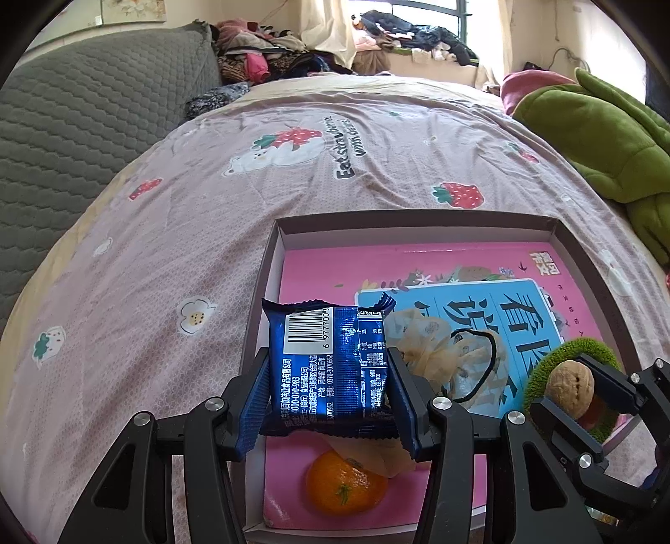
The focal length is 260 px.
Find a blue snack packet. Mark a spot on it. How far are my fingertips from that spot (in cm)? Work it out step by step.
Where the fingertips would meet: pixel (330, 354), depth ≈ 13.1 cm
Blue snack packet: pixel (331, 368), depth ≈ 10.1 cm
Forward = object depth − fingertip depth = 10.1 − 13.1 = -3.0 cm
Right of the fingertips ≈ 0.0 cm
Down from the fingertips ≈ -0.2 cm
Straight-line distance = √(forward² + right² + down²) = √((-3.0)² + 0.0² + (-0.2)²) = 3.0 cm
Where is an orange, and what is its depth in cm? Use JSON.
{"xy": [346, 486], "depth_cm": 8.8}
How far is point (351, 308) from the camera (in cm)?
11.5
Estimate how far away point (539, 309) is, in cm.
16.4
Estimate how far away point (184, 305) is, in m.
0.188
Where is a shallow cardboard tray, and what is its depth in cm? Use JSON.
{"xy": [411, 220], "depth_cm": 21.2}
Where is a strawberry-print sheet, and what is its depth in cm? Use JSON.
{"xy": [210, 188], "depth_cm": 30.3}
